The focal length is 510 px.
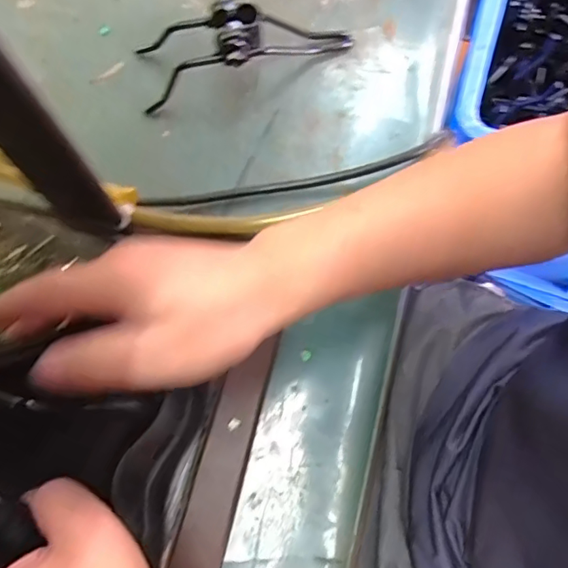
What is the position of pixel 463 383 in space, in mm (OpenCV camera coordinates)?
(165, 91, 470)

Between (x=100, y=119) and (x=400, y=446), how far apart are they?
1.326ft

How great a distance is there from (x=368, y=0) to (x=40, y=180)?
35.9 centimetres

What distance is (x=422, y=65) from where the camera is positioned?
48.3 cm

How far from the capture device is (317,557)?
350mm

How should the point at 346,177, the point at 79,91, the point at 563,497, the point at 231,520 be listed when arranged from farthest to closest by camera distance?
the point at 79,91, the point at 346,177, the point at 231,520, the point at 563,497

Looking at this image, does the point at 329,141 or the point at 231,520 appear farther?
the point at 329,141

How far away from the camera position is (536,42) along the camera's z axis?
65.4cm

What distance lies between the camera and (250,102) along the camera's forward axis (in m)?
0.473

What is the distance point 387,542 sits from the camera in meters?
0.421

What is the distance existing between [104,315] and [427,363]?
12.88 inches

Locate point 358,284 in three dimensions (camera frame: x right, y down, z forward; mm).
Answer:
(44, 0, 299)

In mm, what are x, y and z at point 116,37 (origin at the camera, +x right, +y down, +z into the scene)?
(-164, -242, 504)

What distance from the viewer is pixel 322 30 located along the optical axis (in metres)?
0.498

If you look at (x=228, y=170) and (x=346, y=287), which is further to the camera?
(x=228, y=170)

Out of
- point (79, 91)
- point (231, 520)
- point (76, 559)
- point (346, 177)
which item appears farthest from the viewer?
point (79, 91)

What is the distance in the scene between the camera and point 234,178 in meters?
0.457

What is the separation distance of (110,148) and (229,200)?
0.131m

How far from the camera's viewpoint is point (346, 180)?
1.390 ft

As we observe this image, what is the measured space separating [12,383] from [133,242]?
4.32 inches

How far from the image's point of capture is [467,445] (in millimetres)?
415

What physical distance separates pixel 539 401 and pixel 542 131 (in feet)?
0.552

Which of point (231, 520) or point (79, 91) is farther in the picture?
point (79, 91)
